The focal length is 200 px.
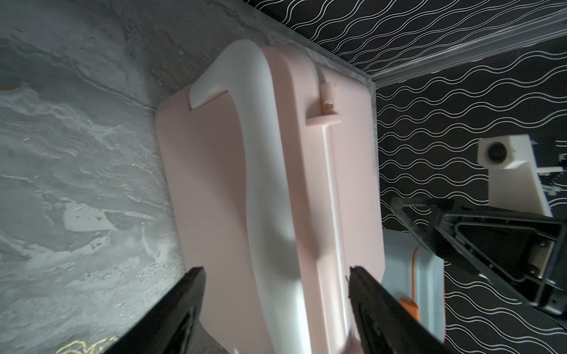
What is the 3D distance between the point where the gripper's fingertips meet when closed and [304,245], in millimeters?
20

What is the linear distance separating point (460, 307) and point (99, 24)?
0.85 m

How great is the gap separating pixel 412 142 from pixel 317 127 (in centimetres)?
62.0

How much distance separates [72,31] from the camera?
0.15 m

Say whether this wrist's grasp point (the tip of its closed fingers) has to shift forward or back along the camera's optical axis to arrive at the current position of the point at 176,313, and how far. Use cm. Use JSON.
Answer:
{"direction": "back", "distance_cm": 2.4}

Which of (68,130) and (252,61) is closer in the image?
(252,61)

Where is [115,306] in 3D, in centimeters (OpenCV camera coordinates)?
(-14.3, 11.3, 17.2)

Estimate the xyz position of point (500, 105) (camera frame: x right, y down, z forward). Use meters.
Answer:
(0.512, -0.136, 0.457)

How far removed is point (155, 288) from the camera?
0.19 metres

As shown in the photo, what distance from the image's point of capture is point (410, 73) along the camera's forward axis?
571 mm

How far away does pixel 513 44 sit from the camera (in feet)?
1.42

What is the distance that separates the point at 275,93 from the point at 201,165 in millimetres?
82

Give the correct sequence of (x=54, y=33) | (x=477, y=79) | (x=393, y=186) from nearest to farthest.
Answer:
(x=54, y=33) → (x=477, y=79) → (x=393, y=186)

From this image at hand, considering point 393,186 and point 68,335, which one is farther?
point 393,186

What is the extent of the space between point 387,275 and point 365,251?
1.054 feet

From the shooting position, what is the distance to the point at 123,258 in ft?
0.58

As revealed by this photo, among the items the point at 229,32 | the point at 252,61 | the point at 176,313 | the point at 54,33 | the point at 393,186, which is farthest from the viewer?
the point at 393,186

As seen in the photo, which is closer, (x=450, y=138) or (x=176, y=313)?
(x=176, y=313)

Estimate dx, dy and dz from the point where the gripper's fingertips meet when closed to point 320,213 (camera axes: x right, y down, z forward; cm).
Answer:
(2.1, -2.9, 0.9)

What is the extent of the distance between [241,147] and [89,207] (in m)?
0.15

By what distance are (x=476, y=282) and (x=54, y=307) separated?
76.3 centimetres

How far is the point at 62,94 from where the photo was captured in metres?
0.15

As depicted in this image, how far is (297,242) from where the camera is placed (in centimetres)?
10.2

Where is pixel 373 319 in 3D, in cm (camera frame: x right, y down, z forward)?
(3.6, 5.5, 7.6)

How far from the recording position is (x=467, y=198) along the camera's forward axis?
502 mm

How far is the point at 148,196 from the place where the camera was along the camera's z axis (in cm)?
19.0

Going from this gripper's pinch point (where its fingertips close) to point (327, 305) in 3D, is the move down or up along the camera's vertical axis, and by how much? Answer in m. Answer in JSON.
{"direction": "down", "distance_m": 0.020}
